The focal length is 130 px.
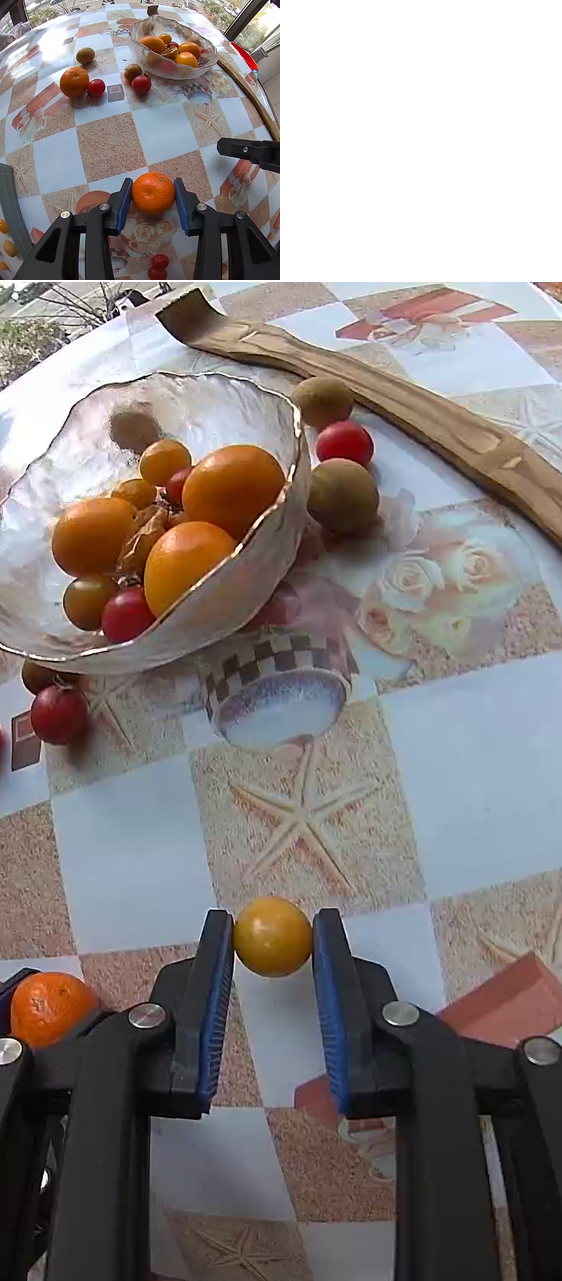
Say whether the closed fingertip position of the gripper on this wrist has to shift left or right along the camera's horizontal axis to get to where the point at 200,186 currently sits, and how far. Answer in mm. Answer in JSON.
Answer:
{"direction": "right", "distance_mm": 56}

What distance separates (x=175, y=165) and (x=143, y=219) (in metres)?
0.069

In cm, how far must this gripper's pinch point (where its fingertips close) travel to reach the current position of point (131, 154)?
3.6

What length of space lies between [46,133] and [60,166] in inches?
1.85

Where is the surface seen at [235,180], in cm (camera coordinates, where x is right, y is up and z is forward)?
(12.9, -5.5, 14.1)

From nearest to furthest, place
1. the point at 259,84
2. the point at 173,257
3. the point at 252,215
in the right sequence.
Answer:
the point at 173,257 < the point at 252,215 < the point at 259,84

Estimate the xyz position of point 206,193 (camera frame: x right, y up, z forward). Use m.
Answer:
(0.077, -0.062, 0.134)

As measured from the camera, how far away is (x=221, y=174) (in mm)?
142

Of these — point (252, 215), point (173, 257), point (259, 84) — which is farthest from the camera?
point (259, 84)

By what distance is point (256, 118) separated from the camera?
177mm

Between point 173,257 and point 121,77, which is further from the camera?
point 121,77

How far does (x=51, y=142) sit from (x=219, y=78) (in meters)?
0.270

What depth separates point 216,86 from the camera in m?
0.179

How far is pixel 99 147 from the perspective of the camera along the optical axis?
0.445ft

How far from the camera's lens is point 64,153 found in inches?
5.10

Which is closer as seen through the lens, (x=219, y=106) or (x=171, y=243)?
(x=171, y=243)

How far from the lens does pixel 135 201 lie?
9.8 centimetres

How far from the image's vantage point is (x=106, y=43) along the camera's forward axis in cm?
17.8

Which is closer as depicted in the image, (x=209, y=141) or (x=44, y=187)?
(x=44, y=187)

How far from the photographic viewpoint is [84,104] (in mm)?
146

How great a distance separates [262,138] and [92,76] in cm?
29.8

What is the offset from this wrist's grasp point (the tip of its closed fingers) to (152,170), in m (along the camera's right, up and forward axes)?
(0.000, 0.010, 0.008)

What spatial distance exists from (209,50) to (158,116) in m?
0.138

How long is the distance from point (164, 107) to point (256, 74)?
4.477 ft

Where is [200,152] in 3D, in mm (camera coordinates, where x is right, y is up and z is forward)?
(71, -14, 147)

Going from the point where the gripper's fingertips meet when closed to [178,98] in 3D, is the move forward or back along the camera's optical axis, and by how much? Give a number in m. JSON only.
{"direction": "forward", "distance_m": 0.034}

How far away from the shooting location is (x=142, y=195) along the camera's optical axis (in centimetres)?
9.6
